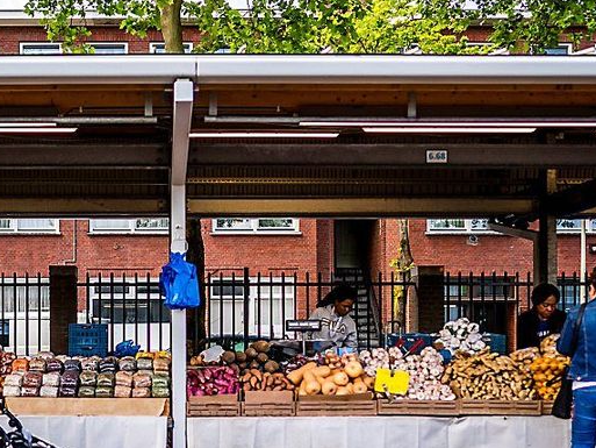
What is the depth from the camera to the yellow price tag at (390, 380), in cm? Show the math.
Edge pixels: (374, 382), (409, 382)
Physical size across the view ≈ 30.2 cm
Apparent size = 409 - 374 = 35 px
Focal length ≈ 960 px
Distance = focal length · physical size / apparent size = 960 · 30.2 / 35 = 828.3 cm
